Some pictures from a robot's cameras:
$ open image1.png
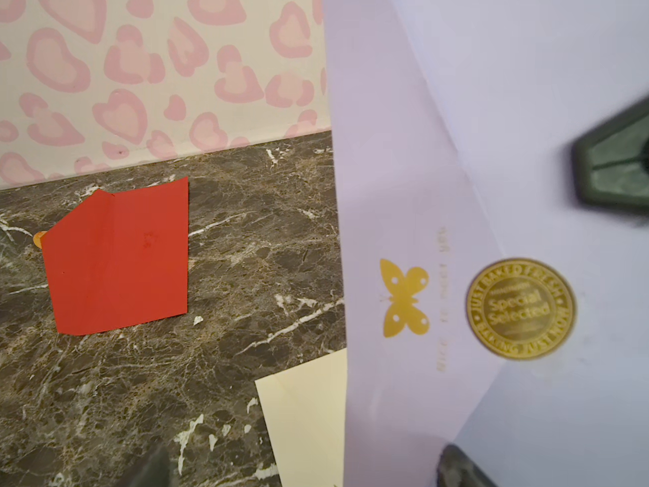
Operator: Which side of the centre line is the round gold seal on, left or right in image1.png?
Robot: Right.
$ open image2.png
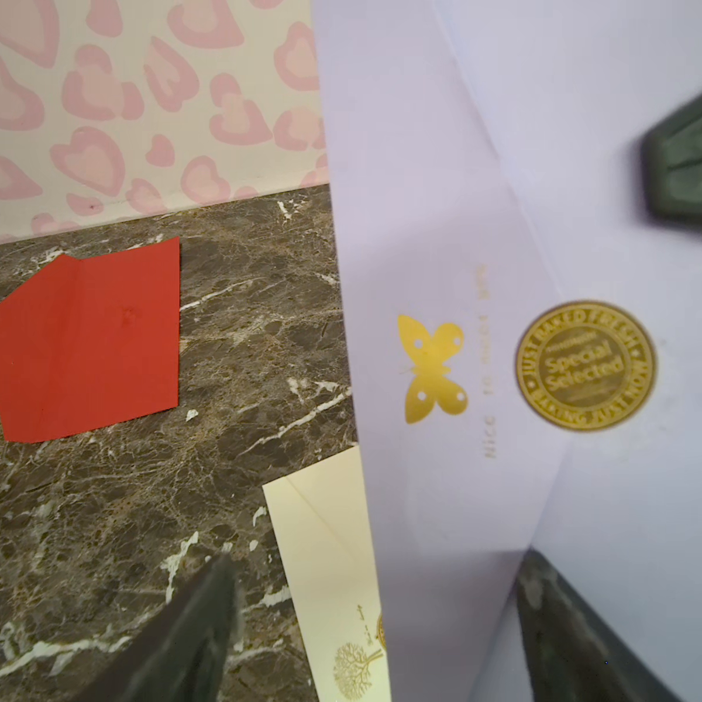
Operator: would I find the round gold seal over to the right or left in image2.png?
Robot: Right.
